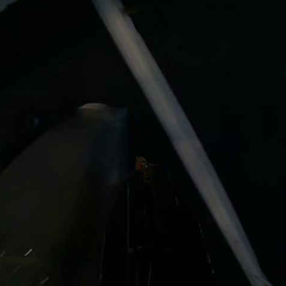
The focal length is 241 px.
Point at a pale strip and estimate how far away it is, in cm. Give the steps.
Location: (173, 132)
Opposite edges: (174, 147), (196, 135)
Span in pixels = sqrt((196 - 174)^2 + (147 - 135)^2) = 25 px
Physical span: about 6.6 cm
Depth = focal length * physical span / span in pixels = 241 * 6.6 / 25 = 63.6 cm
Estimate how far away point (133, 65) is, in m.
0.603
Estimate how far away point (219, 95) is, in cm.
59.5
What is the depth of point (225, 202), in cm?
63.7
